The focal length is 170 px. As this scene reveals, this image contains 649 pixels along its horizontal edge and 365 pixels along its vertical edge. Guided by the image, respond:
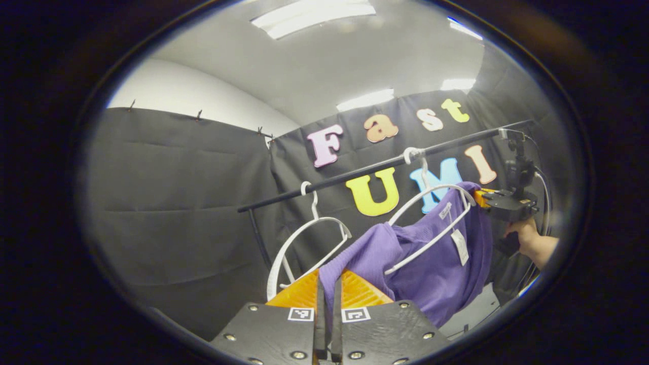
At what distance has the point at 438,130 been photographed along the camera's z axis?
781mm

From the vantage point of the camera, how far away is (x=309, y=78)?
6.684 feet

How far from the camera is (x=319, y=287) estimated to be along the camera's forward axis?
0.099 metres

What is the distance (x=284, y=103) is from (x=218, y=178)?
2.304 metres

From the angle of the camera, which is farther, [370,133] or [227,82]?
[227,82]

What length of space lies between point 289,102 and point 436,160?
262.4cm

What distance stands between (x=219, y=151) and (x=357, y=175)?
101.0cm

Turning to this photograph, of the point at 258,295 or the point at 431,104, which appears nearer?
the point at 258,295

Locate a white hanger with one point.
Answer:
(429, 188)

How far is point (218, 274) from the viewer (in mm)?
539

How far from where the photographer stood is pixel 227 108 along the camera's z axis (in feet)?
4.511

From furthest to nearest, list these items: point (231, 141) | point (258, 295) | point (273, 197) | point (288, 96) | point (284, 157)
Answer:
1. point (288, 96)
2. point (284, 157)
3. point (231, 141)
4. point (258, 295)
5. point (273, 197)

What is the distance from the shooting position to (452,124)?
73.2cm

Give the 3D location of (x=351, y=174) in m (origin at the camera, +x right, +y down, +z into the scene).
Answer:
(0.056, -0.022, 0.329)

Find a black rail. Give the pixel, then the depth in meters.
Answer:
(385, 165), 0.304 meters

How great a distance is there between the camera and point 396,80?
83.92 inches

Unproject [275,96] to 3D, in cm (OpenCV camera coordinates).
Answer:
(-81.7, -166.2, 225.2)

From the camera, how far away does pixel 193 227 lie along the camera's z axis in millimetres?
566

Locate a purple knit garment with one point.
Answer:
(431, 263)

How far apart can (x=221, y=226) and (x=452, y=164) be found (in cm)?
133.2
